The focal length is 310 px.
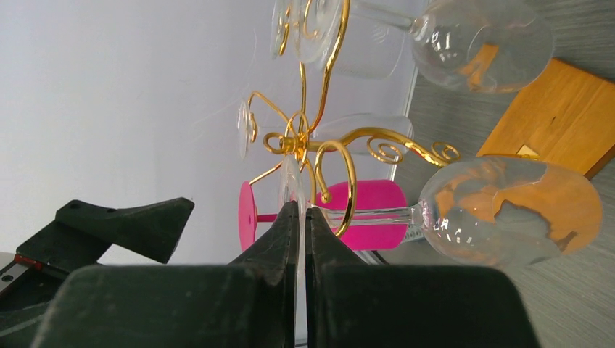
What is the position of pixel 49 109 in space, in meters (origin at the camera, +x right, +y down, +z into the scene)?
(-0.399, -0.100, 0.477)

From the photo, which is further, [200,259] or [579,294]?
[200,259]

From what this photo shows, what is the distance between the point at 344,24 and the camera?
156 mm

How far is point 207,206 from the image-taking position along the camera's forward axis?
2.027 ft

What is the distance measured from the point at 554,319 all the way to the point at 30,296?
20.07 inches

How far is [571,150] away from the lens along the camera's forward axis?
331mm

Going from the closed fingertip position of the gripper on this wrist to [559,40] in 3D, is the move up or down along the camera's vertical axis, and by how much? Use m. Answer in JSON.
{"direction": "up", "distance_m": 0.174}

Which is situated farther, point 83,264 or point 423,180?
point 423,180

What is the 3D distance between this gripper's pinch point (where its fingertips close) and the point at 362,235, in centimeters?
19.8

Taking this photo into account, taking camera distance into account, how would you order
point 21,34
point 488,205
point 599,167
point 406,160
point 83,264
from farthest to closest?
point 406,160 > point 21,34 > point 599,167 > point 83,264 > point 488,205

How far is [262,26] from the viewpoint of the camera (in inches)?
21.54

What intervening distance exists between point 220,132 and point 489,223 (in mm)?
502

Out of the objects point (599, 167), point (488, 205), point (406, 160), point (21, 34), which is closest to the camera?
point (488, 205)

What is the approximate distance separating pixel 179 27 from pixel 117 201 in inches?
12.63

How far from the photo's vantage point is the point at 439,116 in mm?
537

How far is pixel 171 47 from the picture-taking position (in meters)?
0.509

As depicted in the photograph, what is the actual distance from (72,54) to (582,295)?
2.407 ft

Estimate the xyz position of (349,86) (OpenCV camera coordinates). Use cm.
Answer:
(8.3, -18.1, 64.1)

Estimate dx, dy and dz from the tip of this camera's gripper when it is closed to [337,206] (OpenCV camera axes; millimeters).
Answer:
(33, 17, 178)

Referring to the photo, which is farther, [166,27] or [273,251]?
[166,27]

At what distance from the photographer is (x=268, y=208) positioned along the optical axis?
0.666 metres

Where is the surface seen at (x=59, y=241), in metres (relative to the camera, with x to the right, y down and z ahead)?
(-0.201, 0.053, 0.250)

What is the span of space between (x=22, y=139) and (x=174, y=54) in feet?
0.868

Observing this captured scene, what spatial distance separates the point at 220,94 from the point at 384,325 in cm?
57.6

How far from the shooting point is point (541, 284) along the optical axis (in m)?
0.376

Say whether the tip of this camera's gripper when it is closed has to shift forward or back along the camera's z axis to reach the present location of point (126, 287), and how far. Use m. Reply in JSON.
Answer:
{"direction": "back", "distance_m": 0.117}

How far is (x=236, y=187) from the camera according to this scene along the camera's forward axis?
626mm
